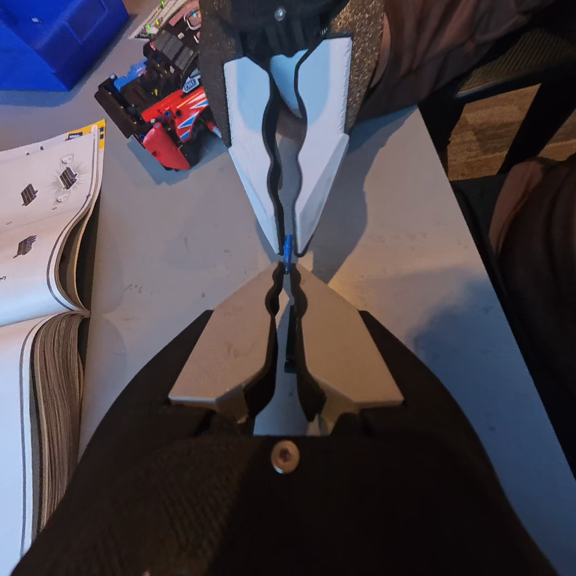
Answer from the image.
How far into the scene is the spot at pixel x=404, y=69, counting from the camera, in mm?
199

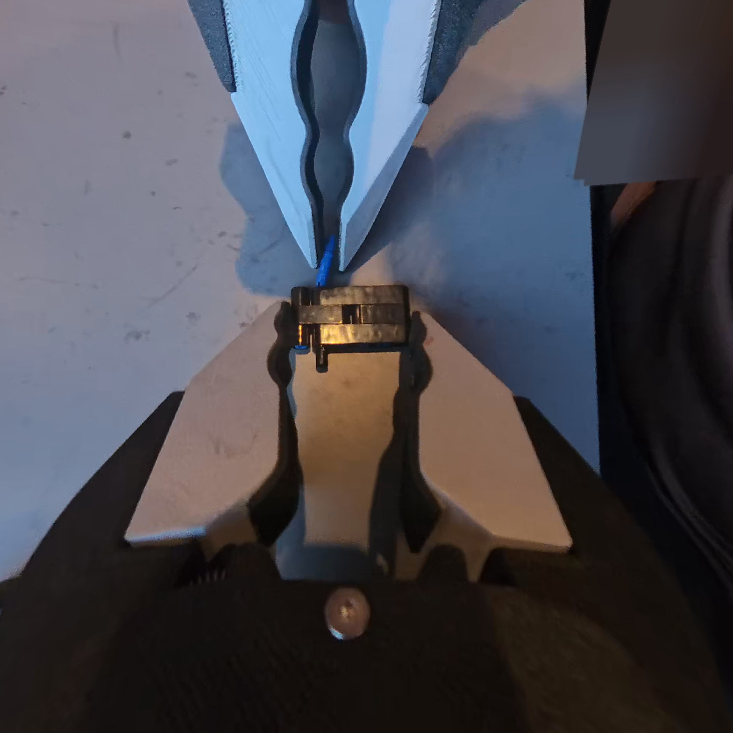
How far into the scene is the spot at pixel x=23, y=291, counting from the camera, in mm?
141

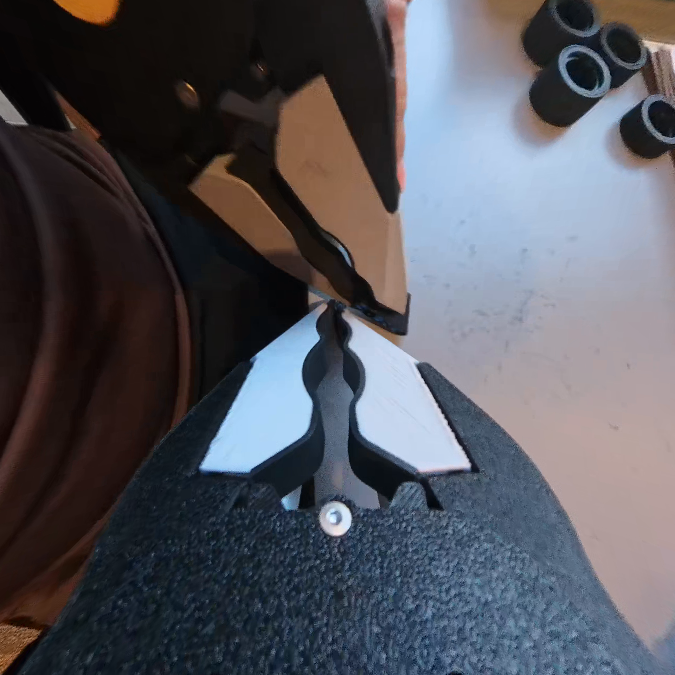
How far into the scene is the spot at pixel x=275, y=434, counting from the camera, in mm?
72

